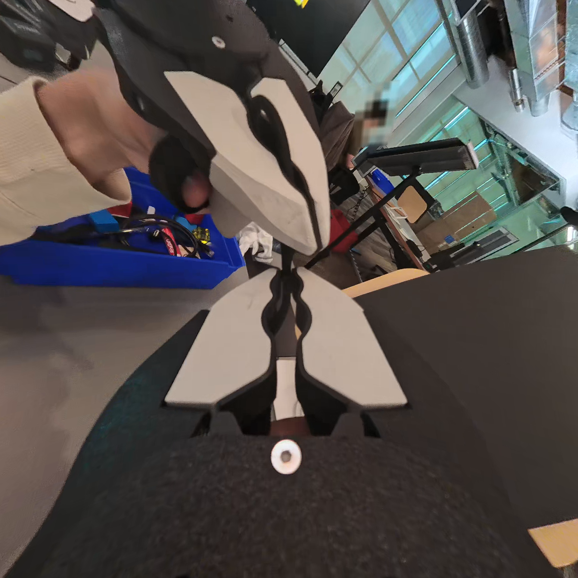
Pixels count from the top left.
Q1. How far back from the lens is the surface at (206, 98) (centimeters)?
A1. 10.1 centimeters

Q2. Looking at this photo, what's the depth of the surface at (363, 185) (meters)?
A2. 3.987 meters

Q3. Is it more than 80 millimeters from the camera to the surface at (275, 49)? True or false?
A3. true

